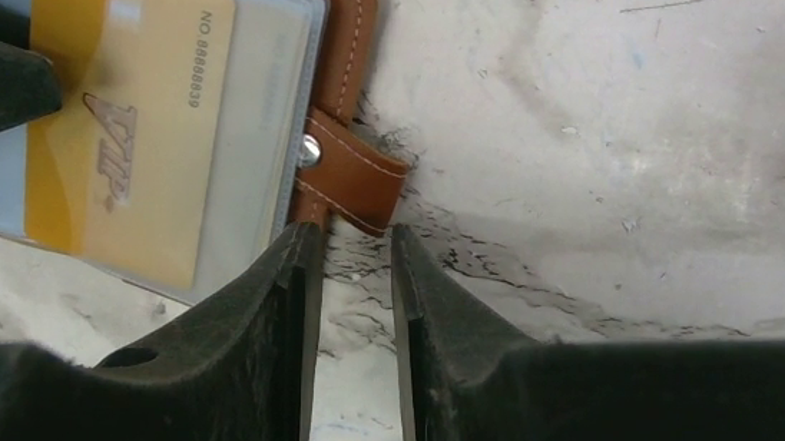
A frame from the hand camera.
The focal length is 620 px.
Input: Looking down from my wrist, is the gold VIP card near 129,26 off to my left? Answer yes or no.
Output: Yes
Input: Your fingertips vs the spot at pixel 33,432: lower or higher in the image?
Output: The fingertips are higher in the image.
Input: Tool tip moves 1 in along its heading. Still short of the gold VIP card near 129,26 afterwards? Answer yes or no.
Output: Yes
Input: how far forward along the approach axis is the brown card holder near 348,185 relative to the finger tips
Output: 0.016 m more.
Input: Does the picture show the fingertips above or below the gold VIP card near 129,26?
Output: In the picture, the fingertips are below the gold VIP card near 129,26.
